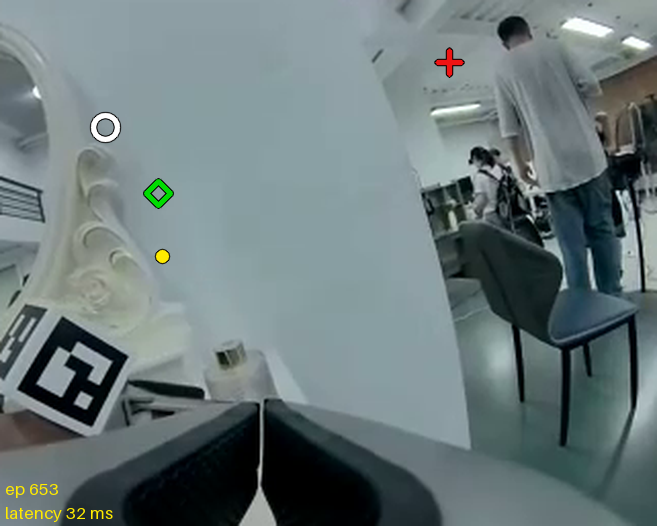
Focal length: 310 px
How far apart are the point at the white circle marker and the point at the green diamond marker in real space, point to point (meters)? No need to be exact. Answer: 0.16 m.
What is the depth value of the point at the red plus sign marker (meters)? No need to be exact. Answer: 3.20 m.
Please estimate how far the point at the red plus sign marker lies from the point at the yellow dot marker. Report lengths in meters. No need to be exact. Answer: 3.95 m.
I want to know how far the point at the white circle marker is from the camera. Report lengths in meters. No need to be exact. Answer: 0.42 m.
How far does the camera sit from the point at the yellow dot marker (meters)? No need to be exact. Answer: 0.47 m.
